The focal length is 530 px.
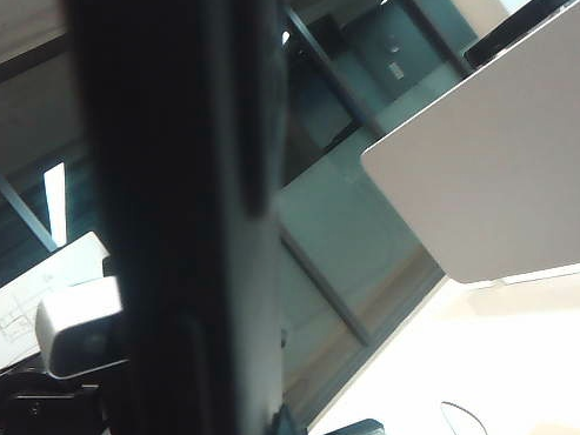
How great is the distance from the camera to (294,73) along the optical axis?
3.638 meters

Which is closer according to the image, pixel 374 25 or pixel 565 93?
pixel 565 93

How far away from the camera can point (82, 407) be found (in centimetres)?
28.5

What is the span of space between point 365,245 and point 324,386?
36.19 inches

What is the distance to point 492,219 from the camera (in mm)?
875

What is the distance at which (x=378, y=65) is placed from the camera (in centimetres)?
377.1

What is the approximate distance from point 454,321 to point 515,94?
0.434 meters

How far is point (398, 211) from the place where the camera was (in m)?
1.054

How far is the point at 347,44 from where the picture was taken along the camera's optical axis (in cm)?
375.0

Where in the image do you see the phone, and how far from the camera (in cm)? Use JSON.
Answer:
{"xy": [186, 234], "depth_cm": 5.7}

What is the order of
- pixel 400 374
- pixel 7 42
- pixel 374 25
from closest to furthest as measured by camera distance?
pixel 400 374
pixel 7 42
pixel 374 25

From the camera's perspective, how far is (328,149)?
356.9 centimetres

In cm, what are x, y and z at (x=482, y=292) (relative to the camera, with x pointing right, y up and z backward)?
(36.0, -13.9, -99.4)

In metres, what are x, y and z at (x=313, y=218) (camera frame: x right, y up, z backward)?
(0.151, -0.004, -3.423)

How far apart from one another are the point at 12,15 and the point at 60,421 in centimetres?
273.0

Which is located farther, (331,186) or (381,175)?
(331,186)

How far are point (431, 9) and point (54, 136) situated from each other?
8.626ft

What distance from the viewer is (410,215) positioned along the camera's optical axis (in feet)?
3.417
